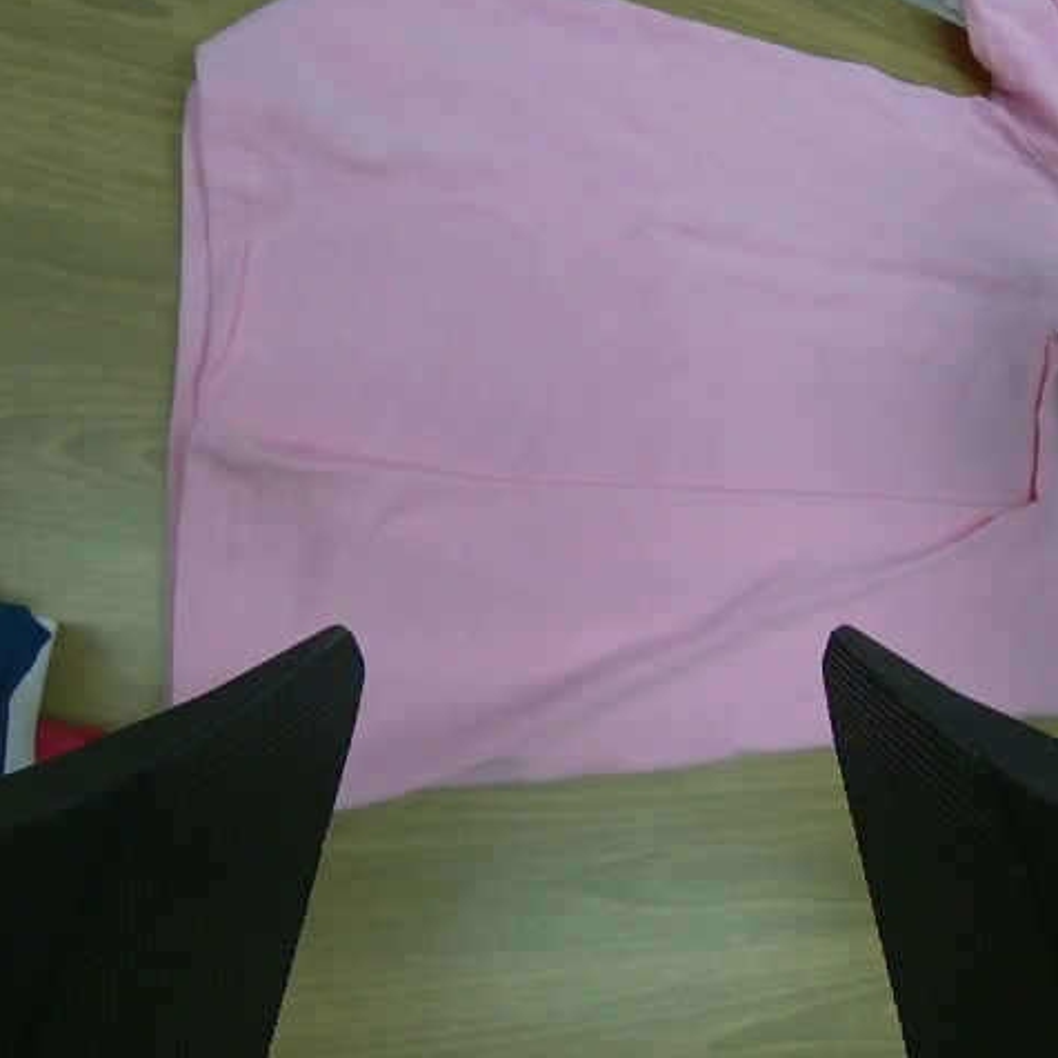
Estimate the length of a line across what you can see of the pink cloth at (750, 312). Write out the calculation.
Physical span: about 33.6 cm
Endpoints: (750, 41), (750, 750)
Span in pixels = 750 - 41 = 709 px
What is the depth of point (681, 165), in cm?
39.6
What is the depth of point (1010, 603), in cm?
44.7
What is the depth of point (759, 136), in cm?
41.6
